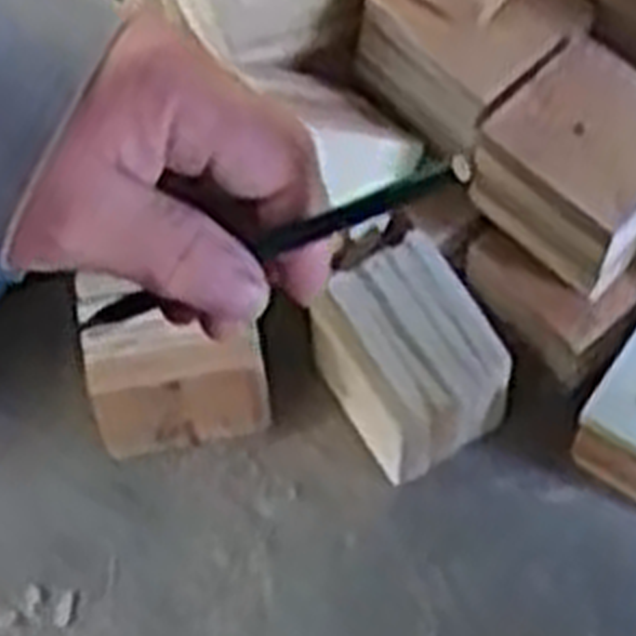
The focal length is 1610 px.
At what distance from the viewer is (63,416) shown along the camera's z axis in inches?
37.04

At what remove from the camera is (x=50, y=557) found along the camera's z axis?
884 millimetres

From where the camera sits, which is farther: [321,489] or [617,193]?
[321,489]

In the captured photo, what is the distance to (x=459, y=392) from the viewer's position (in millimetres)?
838

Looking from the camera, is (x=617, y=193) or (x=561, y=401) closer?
(x=617, y=193)

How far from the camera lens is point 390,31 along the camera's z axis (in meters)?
0.867

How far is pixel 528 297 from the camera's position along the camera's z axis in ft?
2.918

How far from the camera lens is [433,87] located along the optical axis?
862mm

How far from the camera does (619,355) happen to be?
2.857 ft

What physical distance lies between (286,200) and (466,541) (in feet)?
1.513

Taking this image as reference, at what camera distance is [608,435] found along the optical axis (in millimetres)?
857

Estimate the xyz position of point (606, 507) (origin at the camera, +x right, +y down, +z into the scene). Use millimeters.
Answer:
(165, 108, 908)

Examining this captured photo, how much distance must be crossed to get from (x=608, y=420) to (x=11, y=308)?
1.155 ft

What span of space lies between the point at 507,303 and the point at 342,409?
0.116 metres

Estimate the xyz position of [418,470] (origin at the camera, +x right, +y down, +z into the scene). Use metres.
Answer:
(0.055, 0.083, 0.878)

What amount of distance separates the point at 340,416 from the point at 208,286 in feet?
1.522

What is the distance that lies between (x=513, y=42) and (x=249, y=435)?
0.264 m

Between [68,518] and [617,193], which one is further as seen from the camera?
[68,518]

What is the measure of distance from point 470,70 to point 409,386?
16.7 centimetres

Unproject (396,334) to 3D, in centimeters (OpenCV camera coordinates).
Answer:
(4.2, 0.9, 84.6)

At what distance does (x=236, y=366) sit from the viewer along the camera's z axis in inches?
33.10
